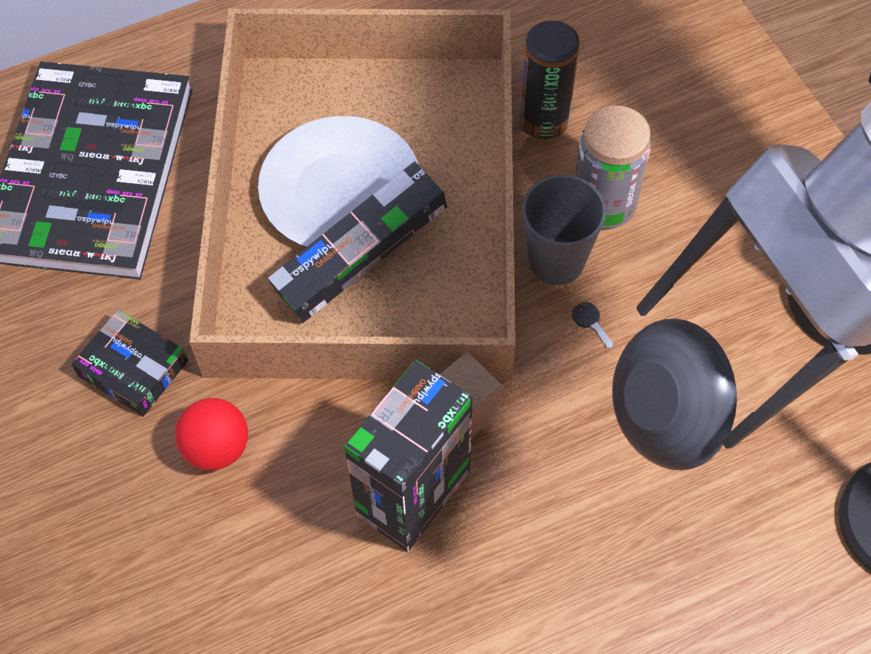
When the box at (411, 454) and point (128, 339) are compared by camera distance, the farther is point (128, 339).
The straight-line distance between the box at (411, 454) and the cup at (564, 221) is 0.37 meters.
The distance from the camera to the cup at (564, 221) is 1.31 meters.
Point (143, 537) lies at roughly 1.19 meters from the camera.
A string stretched from point (527, 461) to the book at (90, 168) would measure 0.55 meters.
Measured in 3D, the distance from point (492, 642) to point (479, 140) is 0.54 meters.
Point (492, 642) is at a depth of 1.15 meters.
Taking depth into account, point (276, 185) and point (128, 339) are 0.23 meters apart.
